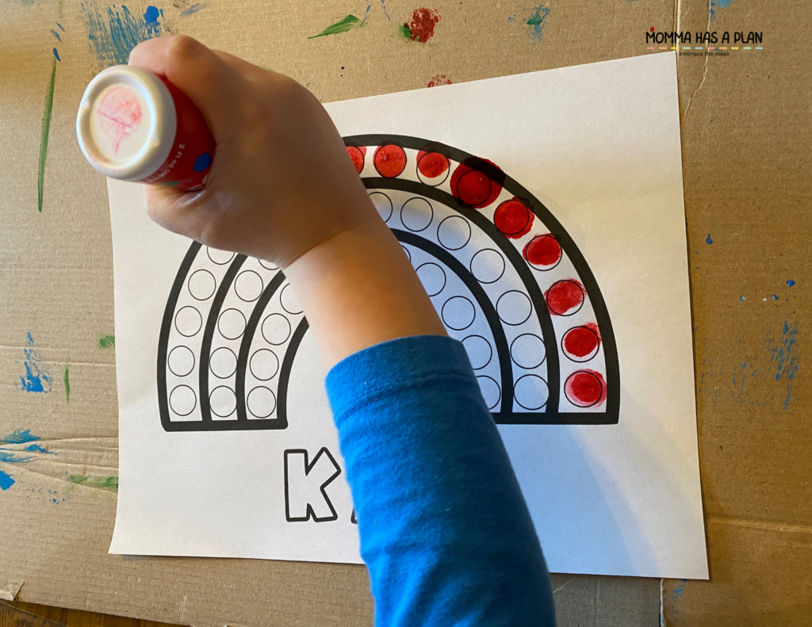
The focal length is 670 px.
Which has the lower depth value, the rainbow coloring page or the do-a-dot marker bottle?
Answer:
the do-a-dot marker bottle
How far is the point at (407, 376) located from the rainbow coloring page at (499, 281)?
Answer:
4.6 inches
From the camera's point of view, is the point at (652, 254) more than 30 inches away?
Answer:
no
